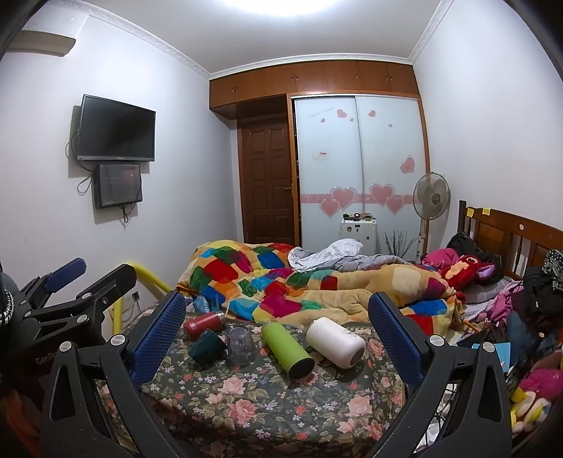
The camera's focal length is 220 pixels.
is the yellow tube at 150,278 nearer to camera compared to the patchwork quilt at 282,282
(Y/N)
N.
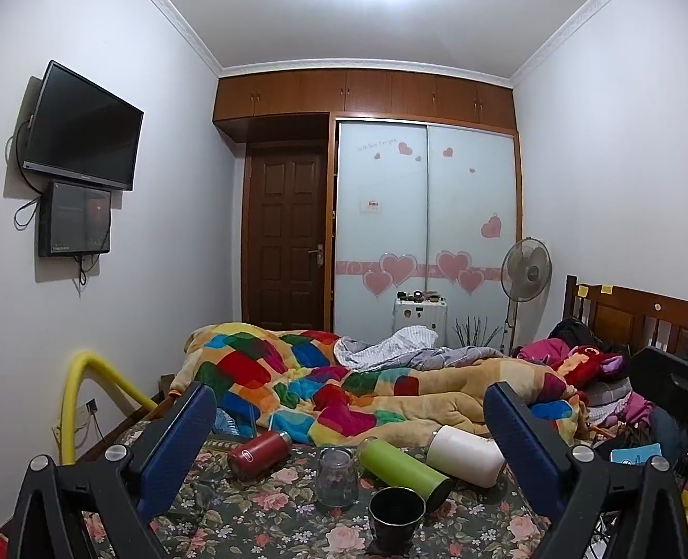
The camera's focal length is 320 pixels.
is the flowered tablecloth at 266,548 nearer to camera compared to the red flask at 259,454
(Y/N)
Y.
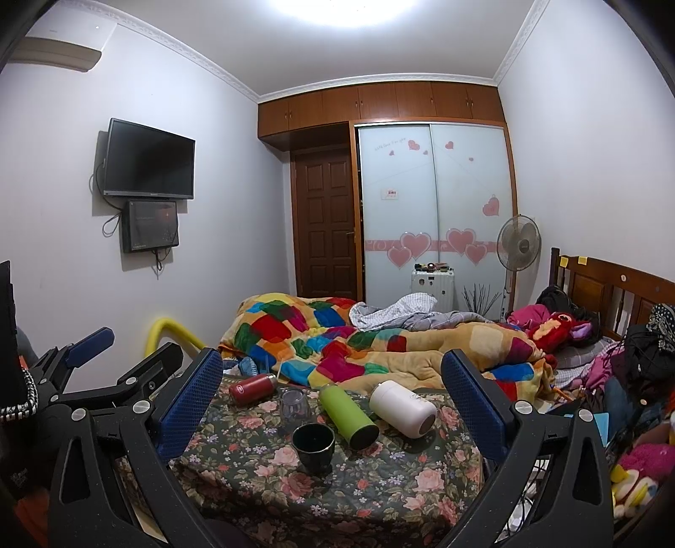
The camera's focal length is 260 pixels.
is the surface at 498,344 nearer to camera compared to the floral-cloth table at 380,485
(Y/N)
N.
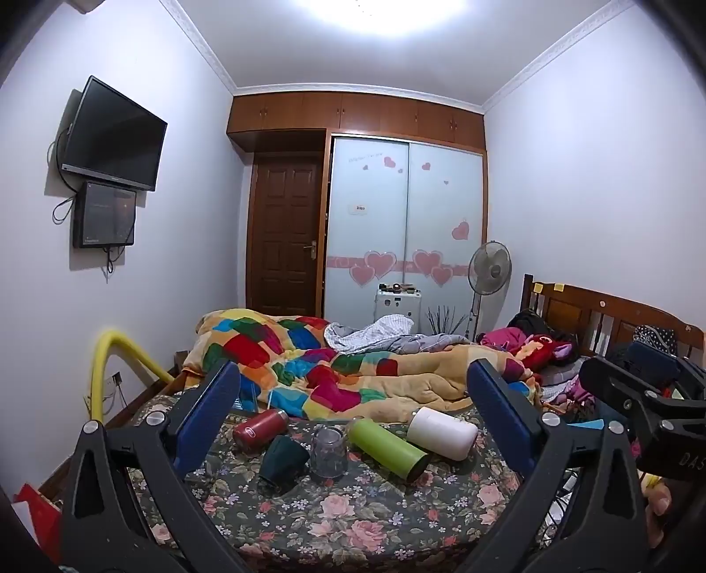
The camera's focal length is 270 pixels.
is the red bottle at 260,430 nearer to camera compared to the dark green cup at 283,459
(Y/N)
N.
